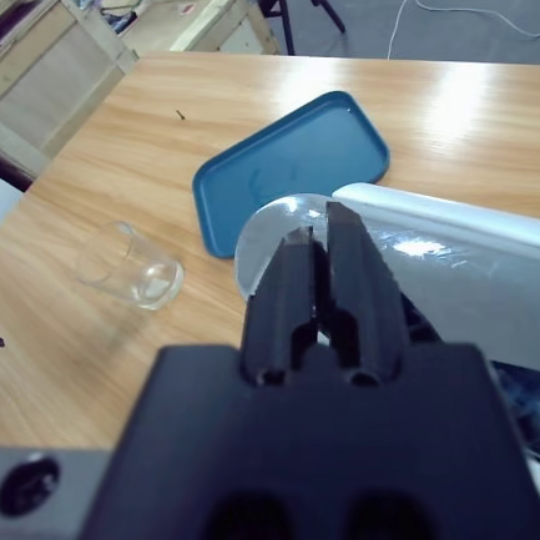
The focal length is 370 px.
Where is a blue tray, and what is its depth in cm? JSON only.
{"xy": [324, 146], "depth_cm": 45.2}
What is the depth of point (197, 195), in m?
0.482
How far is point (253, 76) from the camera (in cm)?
57.8
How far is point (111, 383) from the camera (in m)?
0.395
